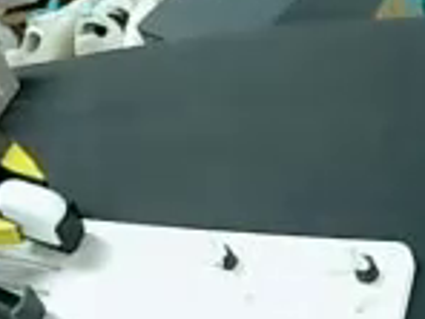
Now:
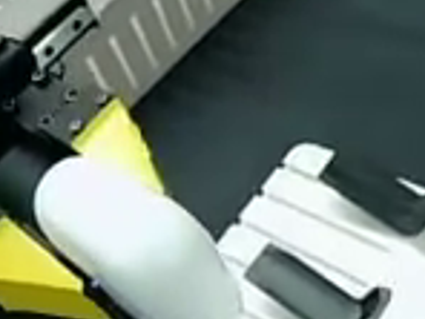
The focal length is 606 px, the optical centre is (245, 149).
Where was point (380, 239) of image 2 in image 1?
[59, 263]
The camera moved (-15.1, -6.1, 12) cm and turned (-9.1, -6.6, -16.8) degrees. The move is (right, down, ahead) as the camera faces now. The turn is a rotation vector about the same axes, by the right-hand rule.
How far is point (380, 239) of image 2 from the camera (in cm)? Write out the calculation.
Same point in image 1: (59, 263)
Lens distortion: too large to triangulate
Depth ≈ 28.2 cm
